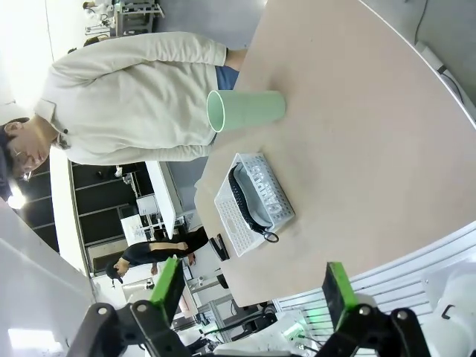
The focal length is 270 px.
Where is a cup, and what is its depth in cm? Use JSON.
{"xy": [245, 111], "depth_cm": 48.6}
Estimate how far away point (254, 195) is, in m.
0.630
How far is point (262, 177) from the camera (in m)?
0.609
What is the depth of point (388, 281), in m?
0.492
